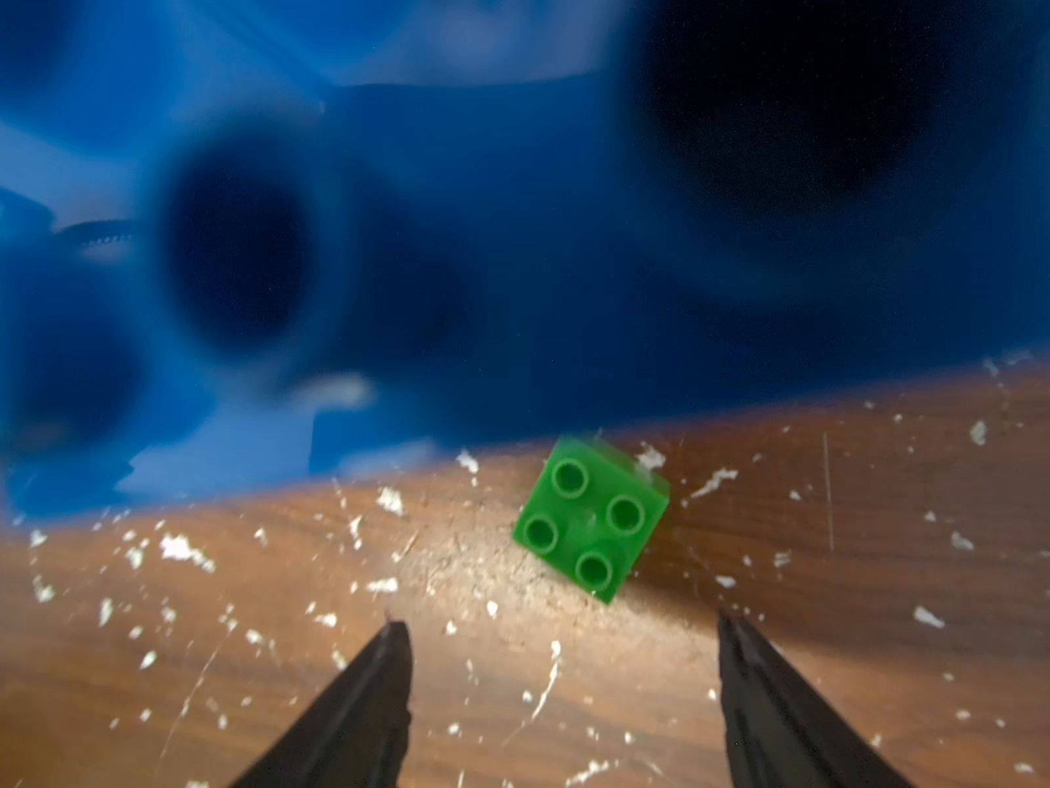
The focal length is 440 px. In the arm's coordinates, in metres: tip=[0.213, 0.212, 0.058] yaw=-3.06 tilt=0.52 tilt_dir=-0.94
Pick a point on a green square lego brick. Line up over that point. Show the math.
Green square lego brick: pixel (598, 502)
Where the gripper would land: (578, 601)
Gap right in the picture ≈ 0.005 m
Gap up in the picture ≈ 0.025 m
Picture right, in the arm's axes = (cos(yaw), sin(yaw)) = (cos(-3.06), sin(-3.06)) = (-0.997, -0.082)
Picture up, in the arm's axes = (-sin(yaw), cos(yaw)) = (0.082, -0.997)
Move = gap right × picture right + gap up × picture up = 0.005 × (-0.997, -0.082) + 0.025 × (0.082, -0.997) = (-0.003, -0.025) m
New position = tip + move = (0.213, 0.212) + (-0.003, -0.025) = (0.210, 0.187) m
Length of the move = √((-0.003)² + (-0.025)²) = 0.025 m
Already lined up (within 0.02 m)? 0.025 ≥ 0.02, so no
